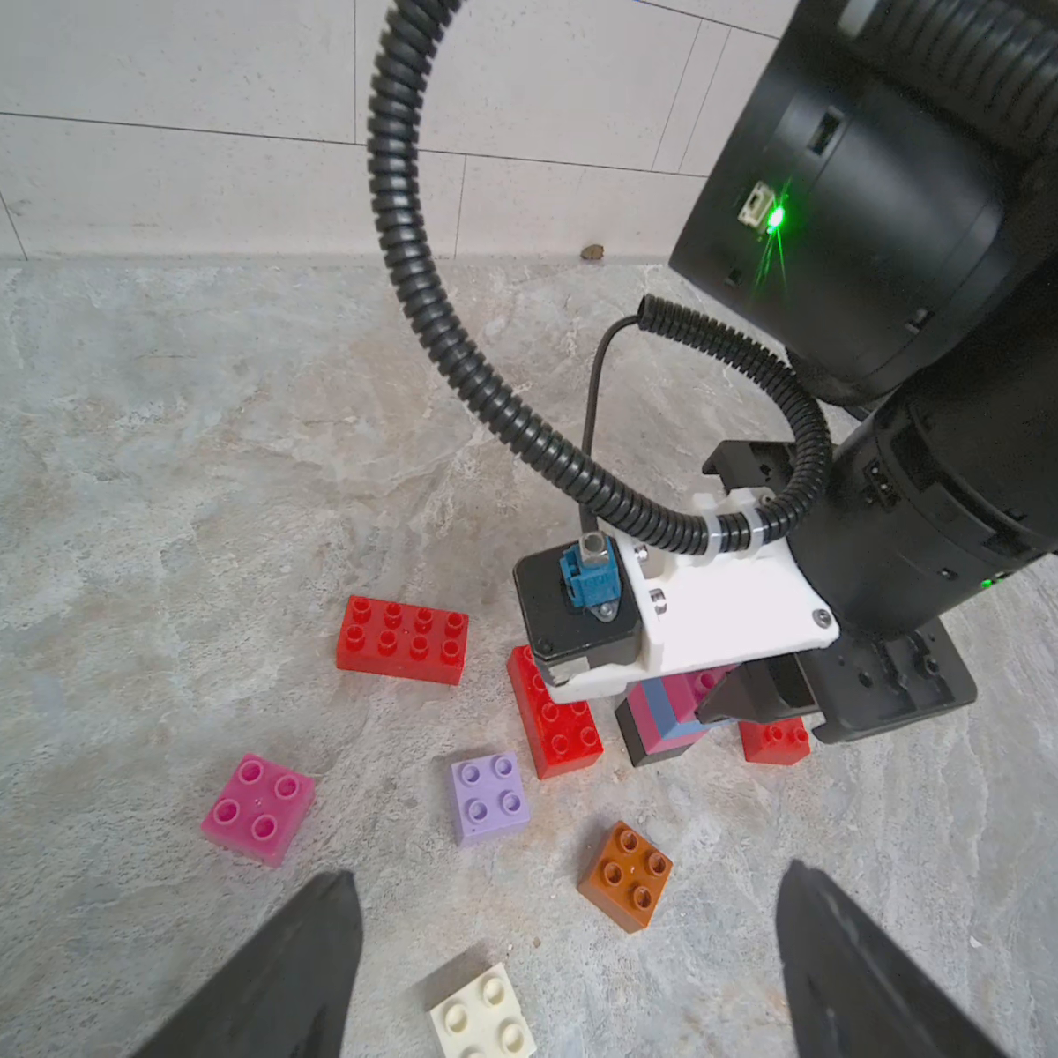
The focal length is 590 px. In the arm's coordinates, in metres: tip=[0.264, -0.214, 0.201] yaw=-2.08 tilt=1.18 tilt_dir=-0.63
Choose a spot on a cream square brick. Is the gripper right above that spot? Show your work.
Cream square brick: at (483, 1011)
Where the gripper would land: (442, 998)
Offset right in the picture ≈ 0.016 m
Offset up in the picture ≈ -0.004 m
Picture right, in the arm's axes = (cos(yaw), sin(yaw)) = (cos(-2.08), sin(-2.08)) = (-0.487, -0.873)
Picture up, in the arm's axes = (-sin(yaw), cos(yaw)) = (0.873, -0.487)
Move = offset right × picture right + offset up × picture up = 0.016 × (-0.487, -0.873) + (-0.004) × (0.873, -0.487) = (-0.011, -0.012) m
New position = tip + move = (0.264, -0.214) + (-0.011, -0.012) = (0.253, -0.226) m
Length of the move = √((-0.011)² + (-0.012)²) = 0.016 m
Lined up (within 0.02 m)? 0.016 < 0.02, so yes
